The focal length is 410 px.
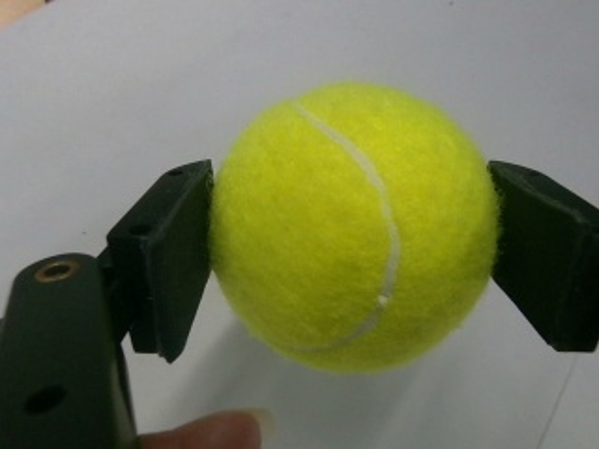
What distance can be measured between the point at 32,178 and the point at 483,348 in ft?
0.650

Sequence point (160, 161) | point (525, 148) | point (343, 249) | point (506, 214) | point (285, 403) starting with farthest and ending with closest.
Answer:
point (525, 148), point (160, 161), point (285, 403), point (506, 214), point (343, 249)

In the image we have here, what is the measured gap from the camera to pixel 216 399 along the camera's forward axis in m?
0.145

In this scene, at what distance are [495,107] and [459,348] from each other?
0.134 metres

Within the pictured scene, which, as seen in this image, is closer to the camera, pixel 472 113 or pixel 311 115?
pixel 311 115

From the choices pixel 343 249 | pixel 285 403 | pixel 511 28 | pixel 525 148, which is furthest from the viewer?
pixel 511 28

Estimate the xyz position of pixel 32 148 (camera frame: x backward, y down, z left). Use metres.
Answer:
(-0.178, -0.032, 0.113)

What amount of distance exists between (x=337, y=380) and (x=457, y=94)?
162mm

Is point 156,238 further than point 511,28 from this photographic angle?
No

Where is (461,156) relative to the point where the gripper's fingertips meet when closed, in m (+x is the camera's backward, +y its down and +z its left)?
(0.039, -0.007, -0.017)

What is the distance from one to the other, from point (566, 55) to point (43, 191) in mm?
292

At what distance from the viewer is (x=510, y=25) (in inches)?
9.68

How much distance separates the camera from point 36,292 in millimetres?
69

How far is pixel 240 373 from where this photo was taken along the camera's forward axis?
0.149 metres

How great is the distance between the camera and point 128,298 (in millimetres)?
77

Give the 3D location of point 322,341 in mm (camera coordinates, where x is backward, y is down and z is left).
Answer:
(-69, 20, -4)

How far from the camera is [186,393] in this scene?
145mm

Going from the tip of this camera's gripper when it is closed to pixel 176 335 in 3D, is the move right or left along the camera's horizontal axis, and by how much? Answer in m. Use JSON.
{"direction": "left", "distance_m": 0.035}

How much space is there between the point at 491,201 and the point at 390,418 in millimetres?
105

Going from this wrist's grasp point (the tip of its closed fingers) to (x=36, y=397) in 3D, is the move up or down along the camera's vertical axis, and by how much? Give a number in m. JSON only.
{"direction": "down", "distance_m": 0.026}

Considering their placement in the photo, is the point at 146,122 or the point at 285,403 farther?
the point at 146,122

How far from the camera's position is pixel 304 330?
0.224 feet

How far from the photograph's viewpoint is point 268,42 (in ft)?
0.711

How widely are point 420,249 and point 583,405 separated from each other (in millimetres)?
150

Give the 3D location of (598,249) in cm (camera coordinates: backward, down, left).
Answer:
(-7.0, 0.5, -5.4)

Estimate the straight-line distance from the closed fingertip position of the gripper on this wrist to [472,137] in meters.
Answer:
0.132

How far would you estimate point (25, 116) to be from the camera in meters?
0.185
